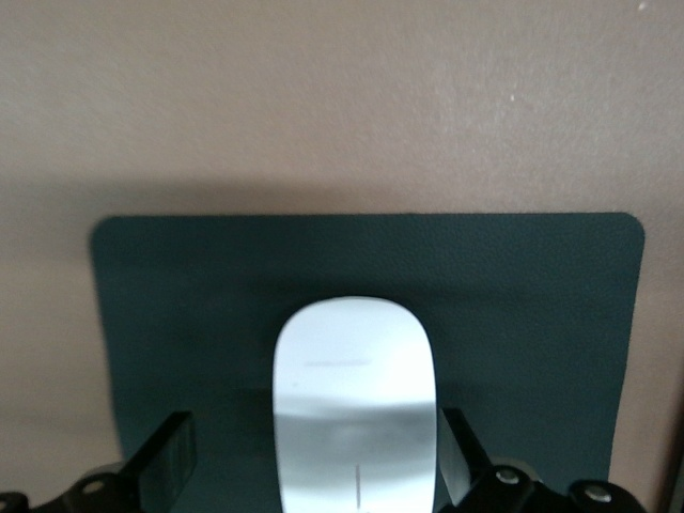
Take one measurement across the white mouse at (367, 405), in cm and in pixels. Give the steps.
Physical size ≈ 5.9 cm
Edges: (274, 405), (435, 405)
Size in the image = 435 - 274 = 161 px
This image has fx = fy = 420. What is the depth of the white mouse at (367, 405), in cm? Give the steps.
Distance = focal length · physical size / size in the image = 420 · 5.9 / 161 = 15.4 cm
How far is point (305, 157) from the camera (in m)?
0.144
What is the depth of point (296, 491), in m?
0.154
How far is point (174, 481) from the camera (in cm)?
13.2
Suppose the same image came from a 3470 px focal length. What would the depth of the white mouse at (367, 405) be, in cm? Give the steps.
Distance = focal length · physical size / size in the image = 3470 · 5.9 / 161 = 127.2 cm
